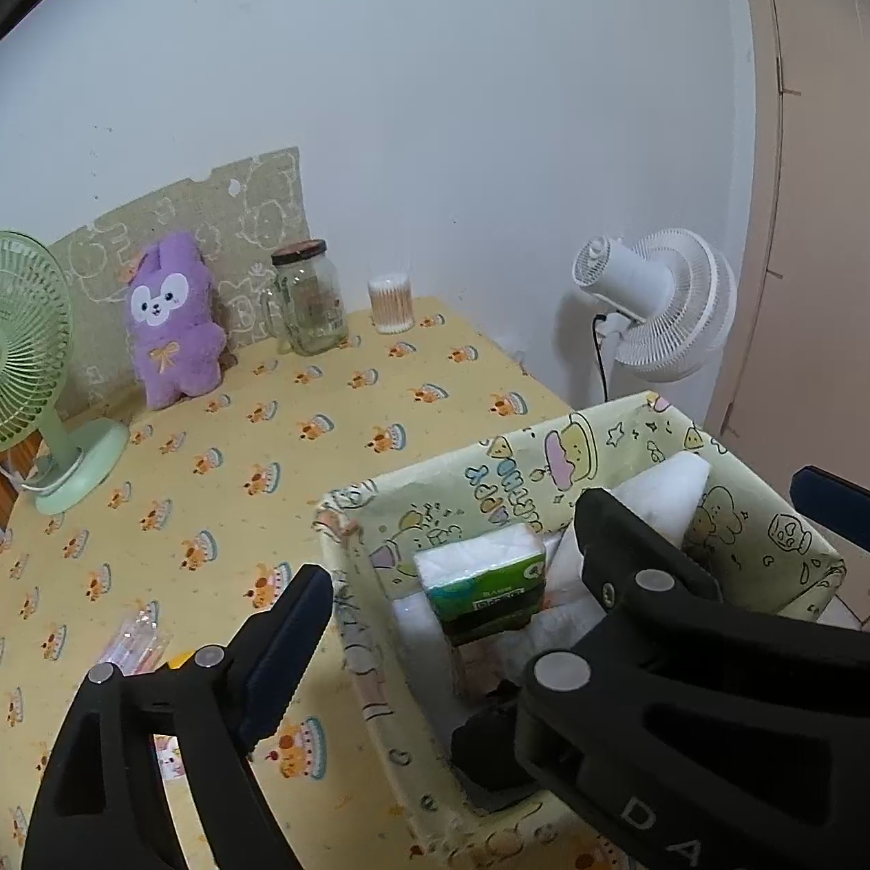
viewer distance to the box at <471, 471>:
19.7 centimeters
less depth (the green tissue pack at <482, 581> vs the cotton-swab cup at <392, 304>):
the green tissue pack
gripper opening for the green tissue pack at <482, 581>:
5.2 centimeters
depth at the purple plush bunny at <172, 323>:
40.2 centimeters
